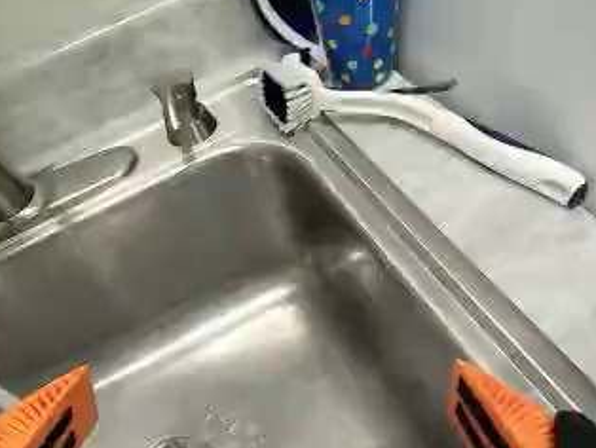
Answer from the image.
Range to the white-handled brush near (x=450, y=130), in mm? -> 383
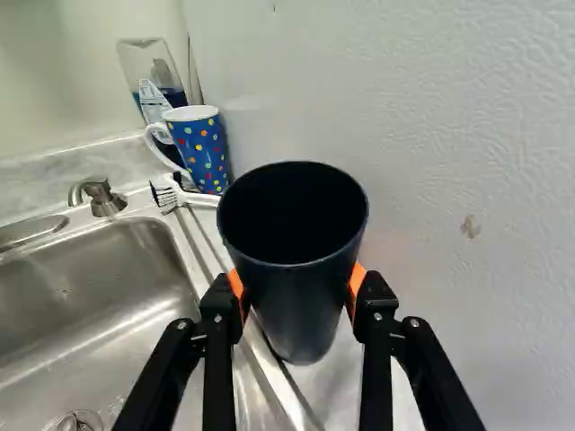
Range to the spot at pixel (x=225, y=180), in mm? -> 423
